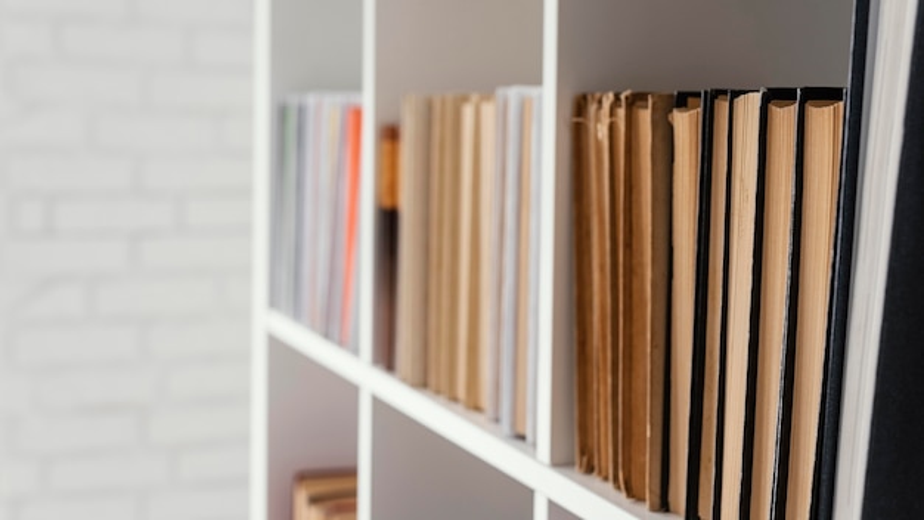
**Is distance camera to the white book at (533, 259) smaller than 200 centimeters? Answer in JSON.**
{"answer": true}

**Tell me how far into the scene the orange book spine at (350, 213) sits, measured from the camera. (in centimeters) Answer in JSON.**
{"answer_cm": 151.2}

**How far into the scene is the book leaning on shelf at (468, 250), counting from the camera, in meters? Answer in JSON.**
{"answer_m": 1.265}

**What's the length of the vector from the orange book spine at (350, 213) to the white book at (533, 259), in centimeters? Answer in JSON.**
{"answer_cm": 38.3}

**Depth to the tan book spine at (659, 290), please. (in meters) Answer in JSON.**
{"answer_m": 1.040}

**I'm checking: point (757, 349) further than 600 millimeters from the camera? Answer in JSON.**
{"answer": true}

